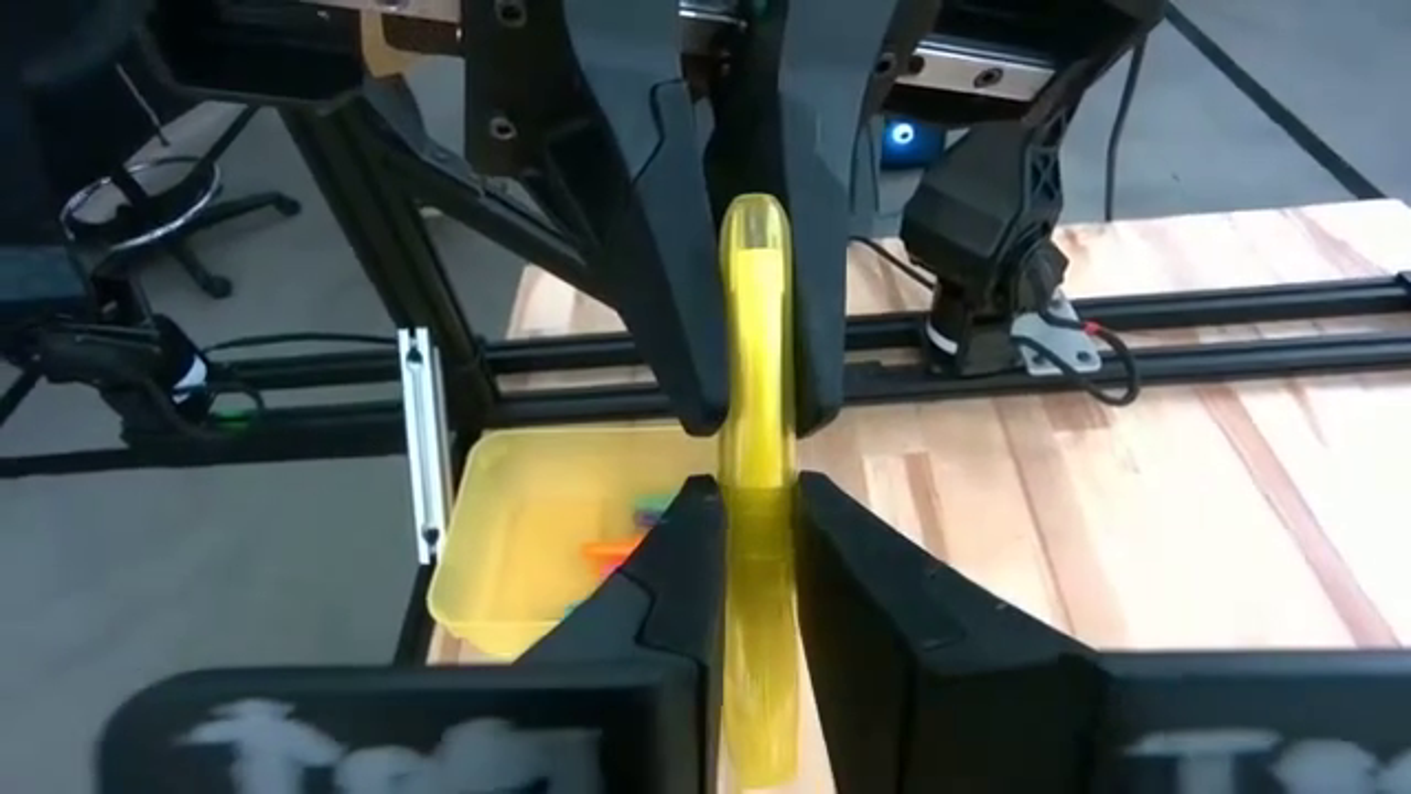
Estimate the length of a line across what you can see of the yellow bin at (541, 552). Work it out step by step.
Physical size ~ 15.2 cm
Opposite edges: (435, 618), (625, 424)
Apparent size = sqrt((625 - 435)**2 + (618 - 424)**2) = 272 px
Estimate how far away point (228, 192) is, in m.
2.442
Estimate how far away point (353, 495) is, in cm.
155.7
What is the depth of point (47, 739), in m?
1.261
